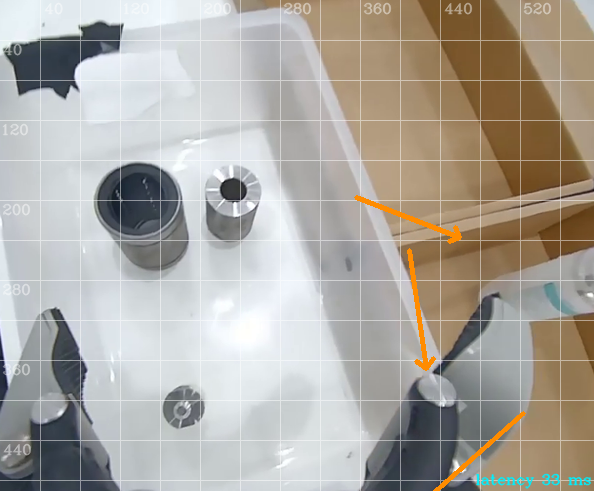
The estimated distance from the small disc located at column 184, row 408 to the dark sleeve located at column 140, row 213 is 5.3 inches.
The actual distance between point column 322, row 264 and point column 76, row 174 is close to 8.3 inches.
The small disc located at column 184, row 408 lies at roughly 7.4 inches from the camera.
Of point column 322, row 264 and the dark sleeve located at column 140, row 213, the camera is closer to the dark sleeve located at column 140, row 213.
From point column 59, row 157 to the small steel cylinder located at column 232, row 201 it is 5.7 inches.
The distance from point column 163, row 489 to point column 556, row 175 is 15.5 inches.
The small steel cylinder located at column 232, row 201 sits 10.0 inches from the camera.
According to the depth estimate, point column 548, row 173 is 12.6 inches from the camera.
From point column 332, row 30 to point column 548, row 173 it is 9.5 inches.
